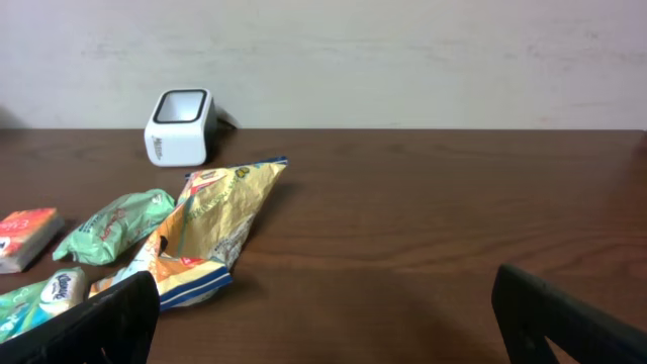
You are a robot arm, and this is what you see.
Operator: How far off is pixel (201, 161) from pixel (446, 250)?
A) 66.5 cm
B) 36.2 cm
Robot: B)
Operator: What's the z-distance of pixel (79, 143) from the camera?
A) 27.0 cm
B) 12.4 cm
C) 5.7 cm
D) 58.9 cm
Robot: D)
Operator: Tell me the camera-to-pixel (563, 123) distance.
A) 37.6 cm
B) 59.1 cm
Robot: B)
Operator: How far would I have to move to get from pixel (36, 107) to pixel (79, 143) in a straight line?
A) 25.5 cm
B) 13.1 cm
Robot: B)
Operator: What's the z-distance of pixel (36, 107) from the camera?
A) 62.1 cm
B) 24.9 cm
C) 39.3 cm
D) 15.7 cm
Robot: A)
